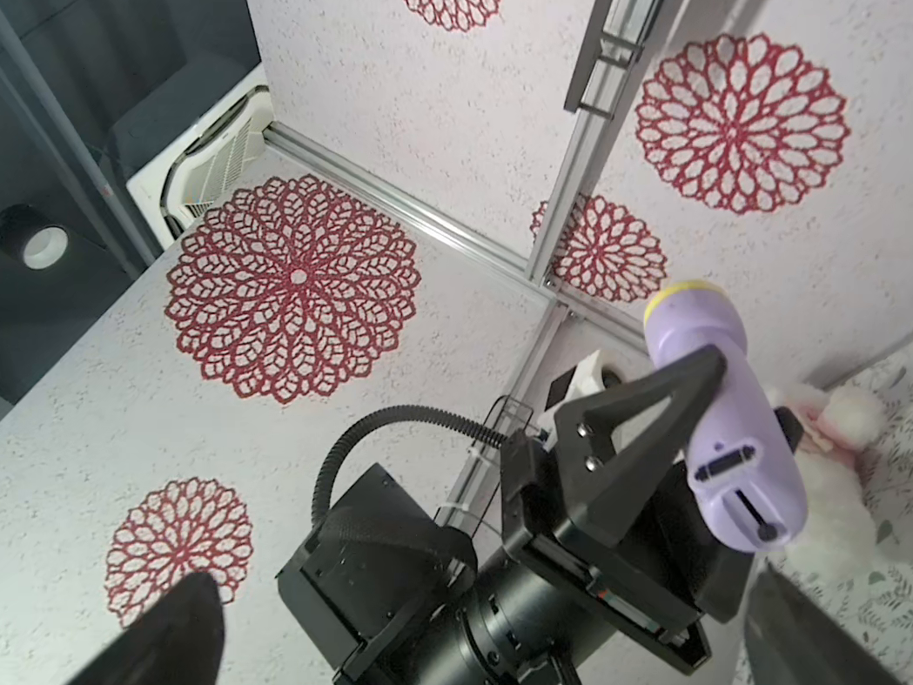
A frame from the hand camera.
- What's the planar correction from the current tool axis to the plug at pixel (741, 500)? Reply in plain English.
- In gripper coordinates, pointing the fingers straight at the plug at pixel (741, 500) calls for a shift of 8.1 centimeters right and 5.5 centimeters down.
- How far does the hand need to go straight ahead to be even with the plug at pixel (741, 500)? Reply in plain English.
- Projected onto the approach axis, the distance from the fingertips to the plug at pixel (741, 500) comes to 7.5 centimeters.
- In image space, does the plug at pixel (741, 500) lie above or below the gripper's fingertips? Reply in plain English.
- The plug at pixel (741, 500) appears above the gripper's fingertips in the photo.
